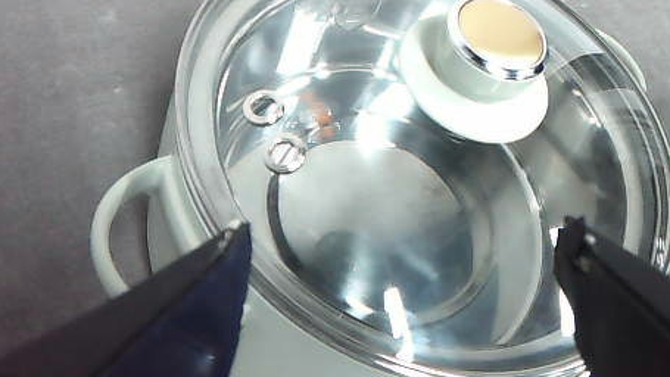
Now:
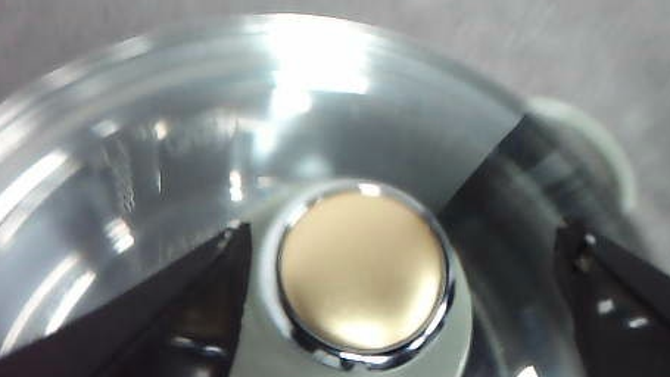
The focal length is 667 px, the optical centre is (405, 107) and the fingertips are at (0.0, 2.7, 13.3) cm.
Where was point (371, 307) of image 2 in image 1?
[507, 49]
